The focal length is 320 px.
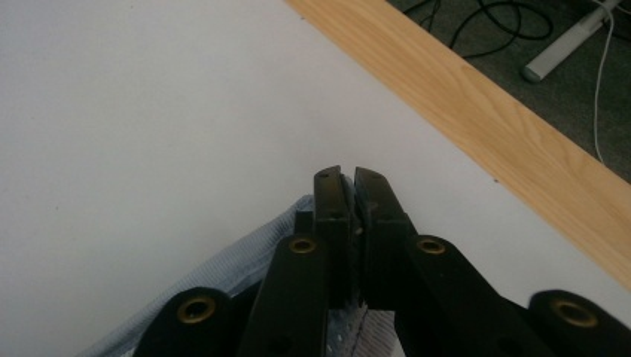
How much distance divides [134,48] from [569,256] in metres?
0.34

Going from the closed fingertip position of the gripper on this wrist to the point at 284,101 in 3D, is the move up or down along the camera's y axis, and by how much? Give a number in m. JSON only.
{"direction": "up", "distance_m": 0.065}

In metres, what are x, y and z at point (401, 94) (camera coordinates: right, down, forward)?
(0.073, -0.071, 0.271)

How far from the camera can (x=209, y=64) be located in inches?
9.59

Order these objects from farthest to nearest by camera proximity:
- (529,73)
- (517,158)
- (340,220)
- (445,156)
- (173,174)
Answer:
(529,73) > (517,158) > (445,156) > (173,174) > (340,220)

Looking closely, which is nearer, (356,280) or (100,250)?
(356,280)

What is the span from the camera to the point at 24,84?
0.730ft

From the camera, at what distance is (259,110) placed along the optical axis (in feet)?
0.76

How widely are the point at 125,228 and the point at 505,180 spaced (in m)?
0.27

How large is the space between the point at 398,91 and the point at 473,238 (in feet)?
0.44

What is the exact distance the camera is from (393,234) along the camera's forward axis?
7.9 centimetres

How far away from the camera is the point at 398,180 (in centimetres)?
21.8

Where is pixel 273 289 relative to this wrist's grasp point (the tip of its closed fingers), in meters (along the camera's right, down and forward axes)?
(-0.017, 0.012, -0.052)

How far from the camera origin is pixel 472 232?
0.682 ft

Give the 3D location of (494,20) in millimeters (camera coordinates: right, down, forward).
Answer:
(698, -616, 1238)

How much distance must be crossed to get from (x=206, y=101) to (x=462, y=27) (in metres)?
1.27

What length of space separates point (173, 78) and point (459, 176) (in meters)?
0.22

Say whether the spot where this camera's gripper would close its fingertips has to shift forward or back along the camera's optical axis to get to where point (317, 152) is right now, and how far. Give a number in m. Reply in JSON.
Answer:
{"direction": "forward", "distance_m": 0.109}

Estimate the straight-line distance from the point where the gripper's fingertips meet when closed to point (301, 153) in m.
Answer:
0.11

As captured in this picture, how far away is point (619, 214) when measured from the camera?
244 millimetres

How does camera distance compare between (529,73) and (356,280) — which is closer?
(356,280)

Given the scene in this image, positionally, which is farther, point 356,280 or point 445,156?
point 445,156

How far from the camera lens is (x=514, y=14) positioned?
1264 mm

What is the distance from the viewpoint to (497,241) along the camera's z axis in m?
0.21

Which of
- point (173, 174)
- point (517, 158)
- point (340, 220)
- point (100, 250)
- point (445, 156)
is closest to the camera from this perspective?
point (340, 220)

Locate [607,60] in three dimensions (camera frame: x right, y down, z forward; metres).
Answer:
(1.098, -0.445, 1.201)

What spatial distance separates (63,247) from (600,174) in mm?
383
